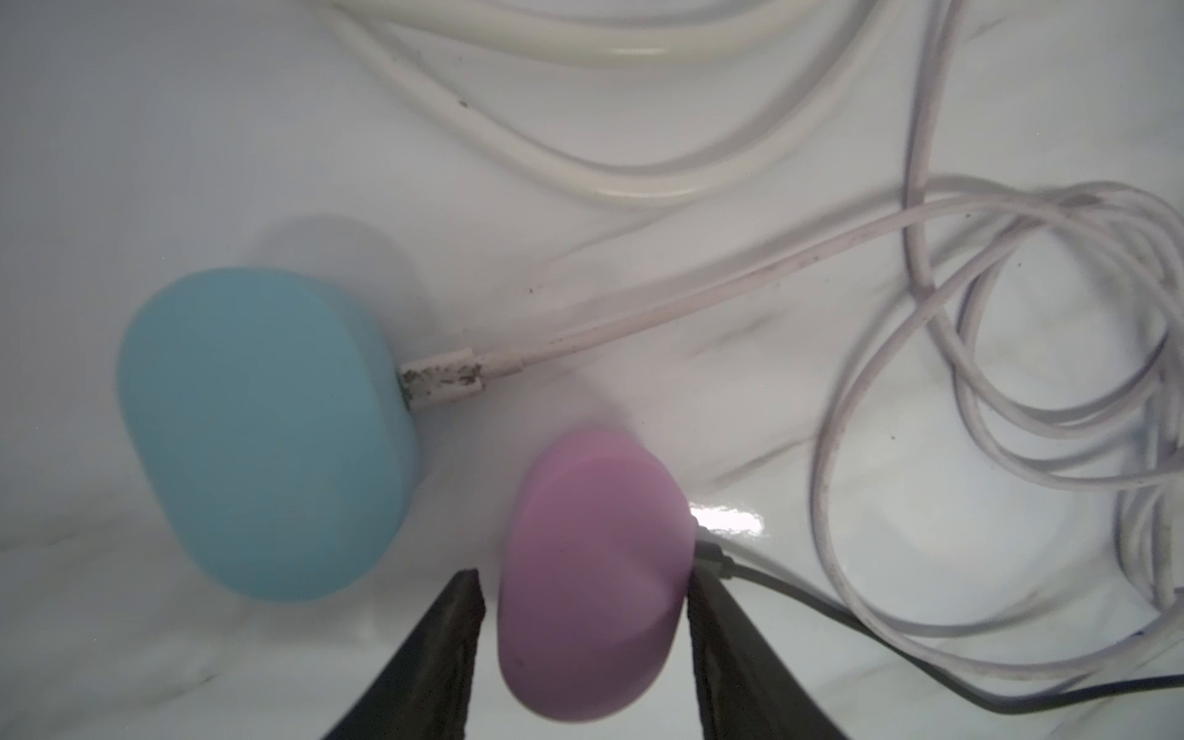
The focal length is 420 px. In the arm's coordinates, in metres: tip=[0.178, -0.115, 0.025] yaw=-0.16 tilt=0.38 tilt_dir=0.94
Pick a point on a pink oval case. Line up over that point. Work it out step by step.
Pink oval case: at (595, 577)
Spot straight below the gripper: (586, 595)
Gap right in the image ≈ -0.001 m
Gap up in the image ≈ 0.010 m
Image right, in the arm's axes = (cos(yaw), sin(yaw)) = (cos(-0.16), sin(-0.16)) = (0.987, -0.159)
Image up, in the arm's axes = (-sin(yaw), cos(yaw)) = (0.159, 0.987)
Move = gap right × image right + gap up × image up = -0.001 × (0.987, -0.159) + 0.010 × (0.159, 0.987) = (0.001, 0.010) m
Target = tip + move = (0.178, -0.115) + (0.001, 0.010) = (0.179, -0.105) m
Length of the move = √(0.001² + 0.010²) = 0.010 m
Lined up before moving (within 0.02 m)? 0.010 < 0.02, so yes
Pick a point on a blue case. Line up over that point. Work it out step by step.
Blue case: at (264, 435)
Spot straight below the gripper: (586, 595)
Gap right in the image ≈ -0.058 m
Gap up in the image ≈ 0.041 m
Image right, in the arm's axes = (cos(yaw), sin(yaw)) = (cos(-0.16), sin(-0.16)) = (0.987, -0.159)
Image up, in the arm's axes = (-sin(yaw), cos(yaw)) = (0.159, 0.987)
Move = gap right × image right + gap up × image up = -0.058 × (0.987, -0.159) + 0.041 × (0.159, 0.987) = (-0.051, 0.050) m
Target = tip + move = (0.178, -0.115) + (-0.051, 0.050) = (0.127, -0.065) m
Length of the move = √((-0.051)² + 0.050²) = 0.071 m
Lined up before moving (within 0.02 m)? 0.071 ≥ 0.02, so no
